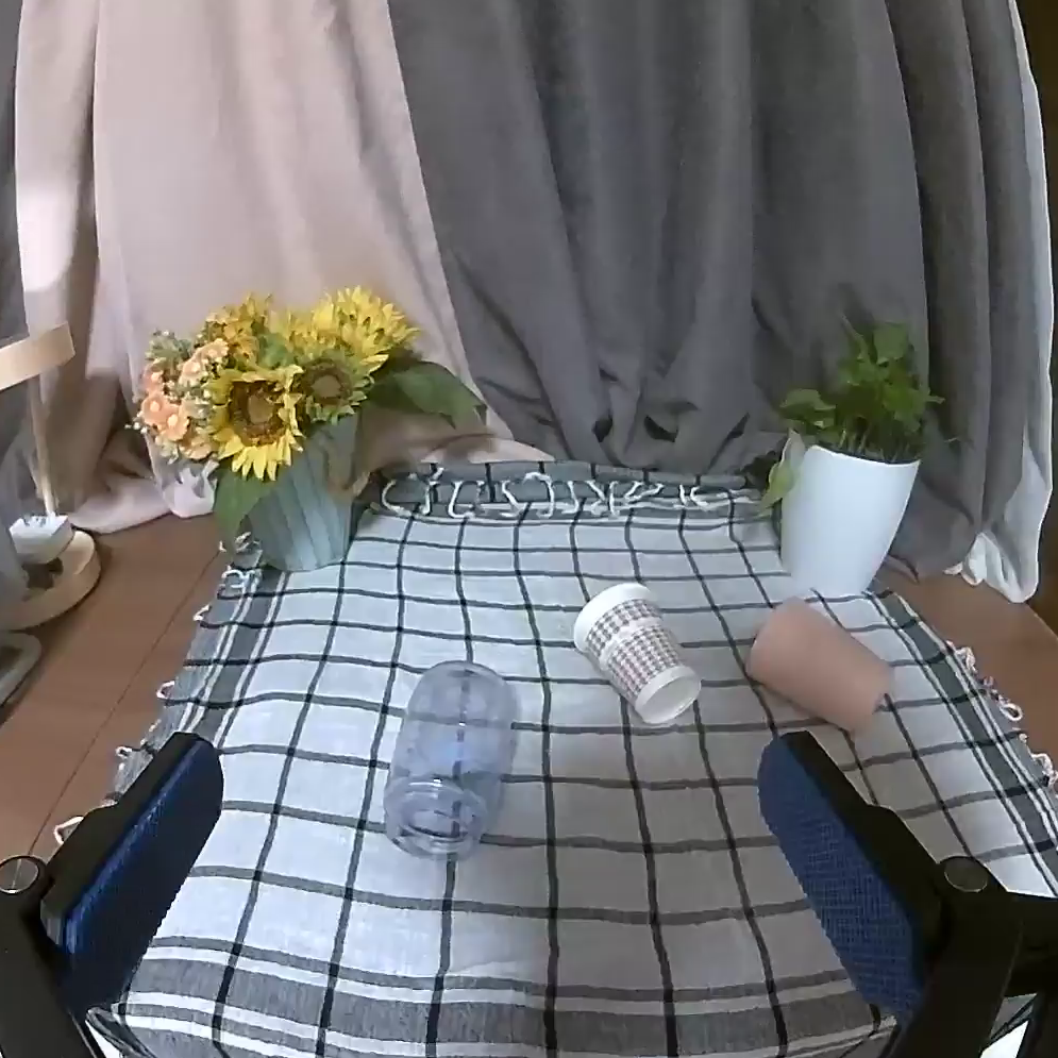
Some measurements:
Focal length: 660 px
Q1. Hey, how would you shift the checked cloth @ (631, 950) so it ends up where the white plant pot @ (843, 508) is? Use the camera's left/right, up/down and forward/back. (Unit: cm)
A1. right 25.3 / up 25.8 / forward 24.3

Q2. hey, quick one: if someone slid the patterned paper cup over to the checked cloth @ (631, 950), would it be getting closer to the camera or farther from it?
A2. closer

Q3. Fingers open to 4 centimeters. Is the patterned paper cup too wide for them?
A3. yes

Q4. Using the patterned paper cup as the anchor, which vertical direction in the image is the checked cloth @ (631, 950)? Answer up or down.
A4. down

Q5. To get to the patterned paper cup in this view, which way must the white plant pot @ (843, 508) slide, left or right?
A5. left

